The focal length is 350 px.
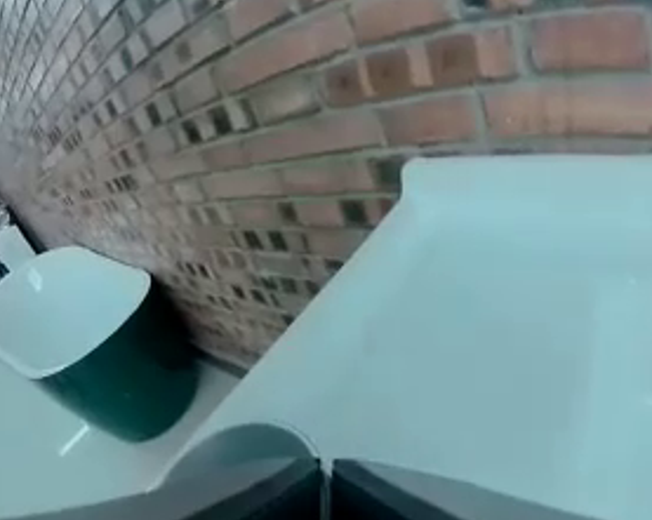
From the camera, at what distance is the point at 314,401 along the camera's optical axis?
0.225m

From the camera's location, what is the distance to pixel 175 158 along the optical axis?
720 mm

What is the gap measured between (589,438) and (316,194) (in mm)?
477

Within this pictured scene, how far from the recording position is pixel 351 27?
0.363 metres

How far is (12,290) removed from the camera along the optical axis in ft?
4.878

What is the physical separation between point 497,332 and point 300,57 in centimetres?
39.4

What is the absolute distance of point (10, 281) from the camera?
152.0 cm

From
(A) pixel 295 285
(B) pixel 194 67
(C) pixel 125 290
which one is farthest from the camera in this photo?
(C) pixel 125 290

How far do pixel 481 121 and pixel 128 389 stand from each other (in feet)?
4.164

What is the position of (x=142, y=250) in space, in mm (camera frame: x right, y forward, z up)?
(-664, 1204, 39)

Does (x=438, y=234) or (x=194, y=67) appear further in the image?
(x=194, y=67)

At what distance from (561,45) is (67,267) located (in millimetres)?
2049

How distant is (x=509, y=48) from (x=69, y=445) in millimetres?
1993

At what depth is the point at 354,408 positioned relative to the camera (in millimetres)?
219

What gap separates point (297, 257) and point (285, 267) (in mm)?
55

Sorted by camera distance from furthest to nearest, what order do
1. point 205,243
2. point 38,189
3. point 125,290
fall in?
point 38,189 > point 125,290 > point 205,243

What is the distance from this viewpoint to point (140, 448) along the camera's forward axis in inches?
47.31

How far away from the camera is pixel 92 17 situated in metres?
0.581

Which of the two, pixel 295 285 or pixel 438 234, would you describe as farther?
pixel 295 285

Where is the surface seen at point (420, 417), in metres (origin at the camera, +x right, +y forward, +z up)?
(0.059, 0.204, -0.098)

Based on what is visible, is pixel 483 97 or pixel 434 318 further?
pixel 483 97

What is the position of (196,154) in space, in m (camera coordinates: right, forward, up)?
(-0.256, 0.670, 0.211)

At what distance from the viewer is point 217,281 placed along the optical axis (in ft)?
3.217
